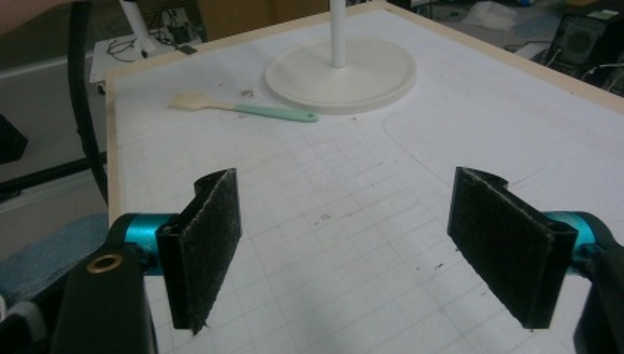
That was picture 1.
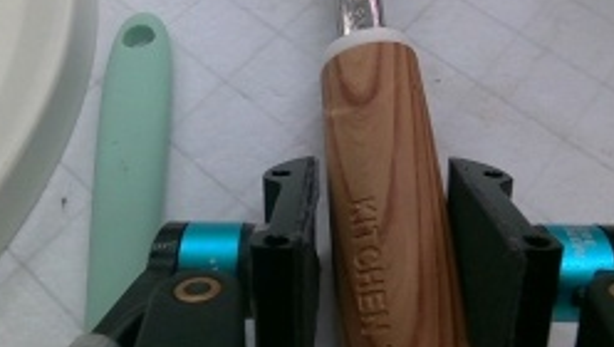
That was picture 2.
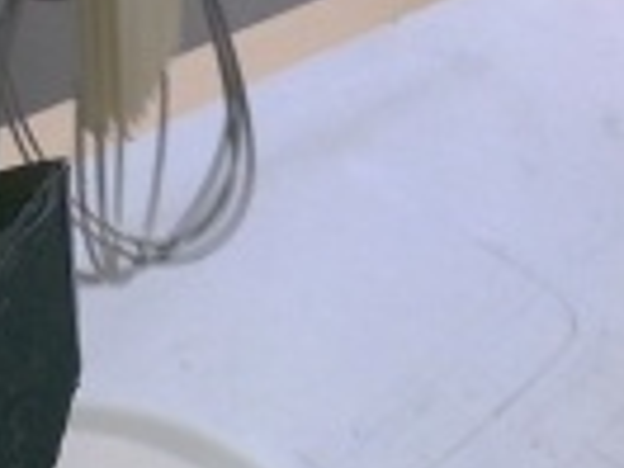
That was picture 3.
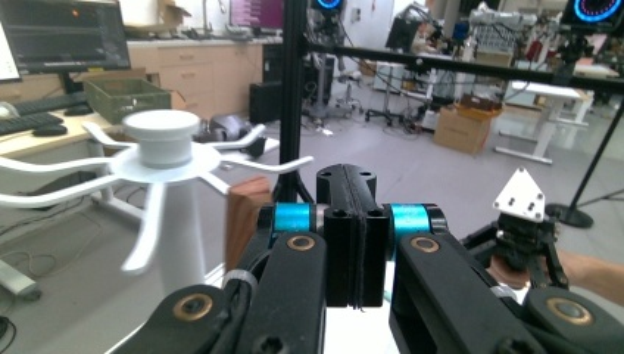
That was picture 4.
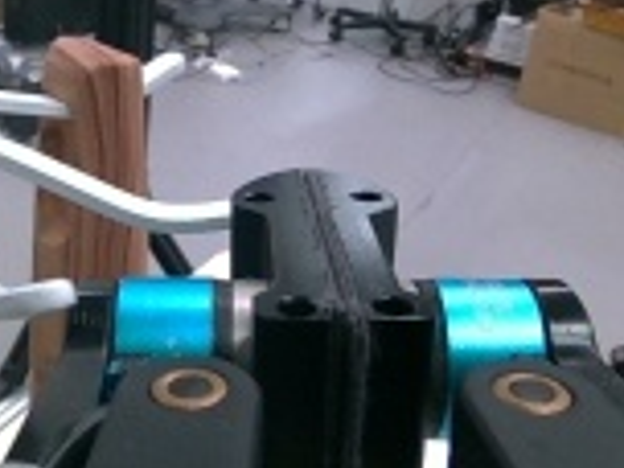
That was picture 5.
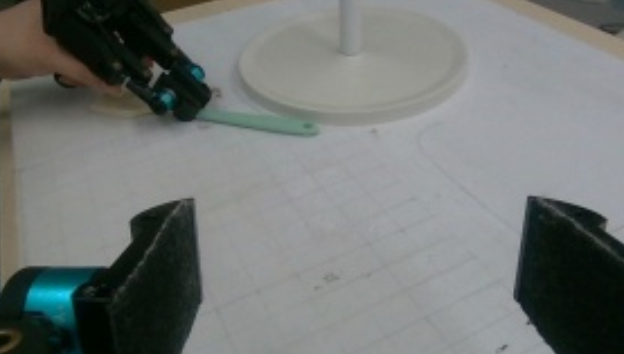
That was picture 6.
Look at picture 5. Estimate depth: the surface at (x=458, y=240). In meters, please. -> 2.411
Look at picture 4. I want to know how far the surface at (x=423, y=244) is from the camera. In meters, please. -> 0.072
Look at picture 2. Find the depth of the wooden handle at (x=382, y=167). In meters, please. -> 0.088
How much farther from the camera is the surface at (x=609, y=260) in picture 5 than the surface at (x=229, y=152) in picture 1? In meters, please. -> 2.083
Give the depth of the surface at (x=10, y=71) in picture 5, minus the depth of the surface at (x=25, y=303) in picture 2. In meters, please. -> 2.415
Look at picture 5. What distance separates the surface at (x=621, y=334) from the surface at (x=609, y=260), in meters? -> 0.363
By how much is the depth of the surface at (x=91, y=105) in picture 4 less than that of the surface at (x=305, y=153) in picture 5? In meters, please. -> 1.255
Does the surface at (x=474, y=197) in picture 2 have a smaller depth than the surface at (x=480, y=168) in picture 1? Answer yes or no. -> yes
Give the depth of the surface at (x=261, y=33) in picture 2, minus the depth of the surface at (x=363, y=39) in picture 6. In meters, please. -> -0.340
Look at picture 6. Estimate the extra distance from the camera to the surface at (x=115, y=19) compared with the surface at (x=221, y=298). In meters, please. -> 0.121
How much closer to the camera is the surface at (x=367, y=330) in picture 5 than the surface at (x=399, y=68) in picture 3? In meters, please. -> 0.500
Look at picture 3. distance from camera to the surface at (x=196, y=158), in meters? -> 0.503
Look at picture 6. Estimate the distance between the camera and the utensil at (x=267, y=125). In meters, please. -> 0.389
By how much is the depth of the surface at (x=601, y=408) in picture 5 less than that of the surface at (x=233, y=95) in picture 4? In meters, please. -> 3.266
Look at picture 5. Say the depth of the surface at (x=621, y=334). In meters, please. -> 2.110
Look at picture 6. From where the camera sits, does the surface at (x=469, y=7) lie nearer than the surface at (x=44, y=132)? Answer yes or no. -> no
